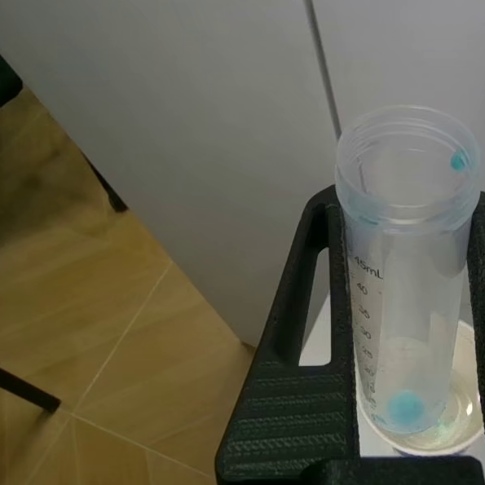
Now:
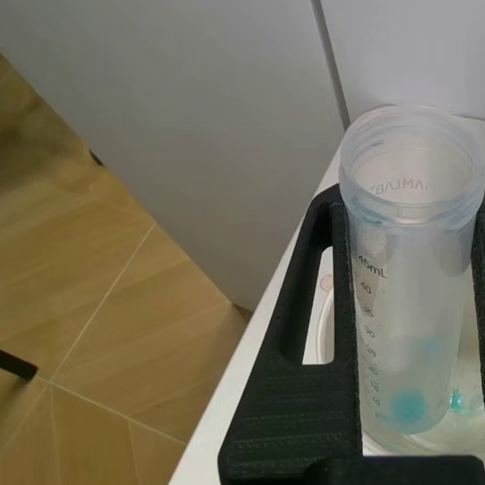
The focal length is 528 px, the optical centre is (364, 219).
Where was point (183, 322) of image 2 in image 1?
[197, 358]
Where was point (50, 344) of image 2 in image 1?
[72, 379]
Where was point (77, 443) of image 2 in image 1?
[98, 471]
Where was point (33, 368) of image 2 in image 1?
[56, 401]
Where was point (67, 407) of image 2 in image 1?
[88, 439]
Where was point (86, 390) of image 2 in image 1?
[107, 422]
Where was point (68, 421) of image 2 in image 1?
[90, 452]
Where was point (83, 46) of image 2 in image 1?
[146, 142]
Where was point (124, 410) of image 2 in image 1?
[142, 441]
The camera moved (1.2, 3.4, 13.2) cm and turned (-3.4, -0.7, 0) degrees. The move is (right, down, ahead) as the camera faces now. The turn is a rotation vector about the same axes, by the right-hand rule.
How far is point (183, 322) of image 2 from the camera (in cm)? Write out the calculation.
Match in image 1: (197, 358)
Lens distortion: small
Corrected for the turn = (197, 358) rotated by (3.4, 0.7, 0) degrees = (206, 325)
Shift in x = 206 - 183 = 23 px
Pixels from centre = 206 - 364 = -158 px
Depth = (focal length * move right - pixels from centre * move ahead) / shift = (528 * 1.2 - (-158) * 13.2) / 23 = (633.6 - (-2085.6)) / 23 = 2719.2 / 23 = 118.2 cm
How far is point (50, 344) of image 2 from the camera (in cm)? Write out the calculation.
Match in image 1: (72, 379)
Lens distortion: small
Corrected for the turn = (72, 379) rotated by (3.4, 0.7, 0) degrees = (85, 344)
Shift in x = 85 - 50 = 35 px
Pixels from centre = 85 - 364 = -279 px
Depth = (focal length * move right - pixels from centre * move ahead) / shift = (528 * 1.2 - (-279) * 13.2) / 35 = (633.6 - (-3682.8)) / 35 = 4316.4 / 35 = 123.3 cm
